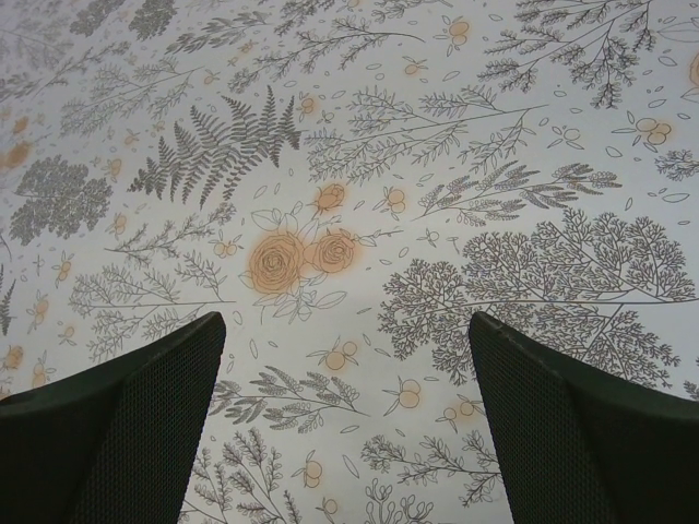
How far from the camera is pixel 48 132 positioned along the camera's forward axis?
0.417 meters

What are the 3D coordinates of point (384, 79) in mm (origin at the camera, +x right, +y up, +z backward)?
(25, 132, -300)

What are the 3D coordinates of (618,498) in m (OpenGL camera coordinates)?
(0.043, -0.037, -0.067)

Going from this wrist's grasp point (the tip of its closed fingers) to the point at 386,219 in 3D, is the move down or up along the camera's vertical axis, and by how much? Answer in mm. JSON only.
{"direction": "up", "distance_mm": 48}

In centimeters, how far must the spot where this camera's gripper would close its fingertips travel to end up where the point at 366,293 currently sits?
10.7

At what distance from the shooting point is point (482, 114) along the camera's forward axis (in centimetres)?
26.6

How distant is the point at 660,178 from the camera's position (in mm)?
220

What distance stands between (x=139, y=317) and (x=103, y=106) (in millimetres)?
224

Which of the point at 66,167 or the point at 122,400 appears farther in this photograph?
the point at 66,167

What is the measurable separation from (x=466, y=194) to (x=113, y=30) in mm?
413

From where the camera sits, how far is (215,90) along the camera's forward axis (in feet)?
1.163

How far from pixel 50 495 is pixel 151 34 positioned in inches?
17.95

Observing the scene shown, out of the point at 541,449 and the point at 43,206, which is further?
the point at 43,206

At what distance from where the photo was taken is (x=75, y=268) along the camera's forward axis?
13.59 inches

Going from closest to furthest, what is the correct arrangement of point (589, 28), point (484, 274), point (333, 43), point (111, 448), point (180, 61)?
1. point (111, 448)
2. point (484, 274)
3. point (589, 28)
4. point (333, 43)
5. point (180, 61)

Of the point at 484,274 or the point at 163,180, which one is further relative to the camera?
the point at 163,180

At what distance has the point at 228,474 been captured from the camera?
0.249 metres

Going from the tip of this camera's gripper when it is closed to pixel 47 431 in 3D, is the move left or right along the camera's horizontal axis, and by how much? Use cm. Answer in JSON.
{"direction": "left", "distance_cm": 4.4}

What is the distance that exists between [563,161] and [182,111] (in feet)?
0.971

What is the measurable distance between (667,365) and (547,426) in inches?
5.79

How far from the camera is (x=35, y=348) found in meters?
0.332

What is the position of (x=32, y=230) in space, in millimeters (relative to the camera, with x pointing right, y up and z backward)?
(-283, 32, -378)

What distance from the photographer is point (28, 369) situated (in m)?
0.328

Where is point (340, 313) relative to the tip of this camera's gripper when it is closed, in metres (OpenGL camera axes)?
(-0.004, -0.009, -0.107)

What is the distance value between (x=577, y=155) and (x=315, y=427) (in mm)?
212

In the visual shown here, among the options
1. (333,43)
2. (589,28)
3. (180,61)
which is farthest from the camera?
(180,61)

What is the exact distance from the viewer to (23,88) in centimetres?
45.8
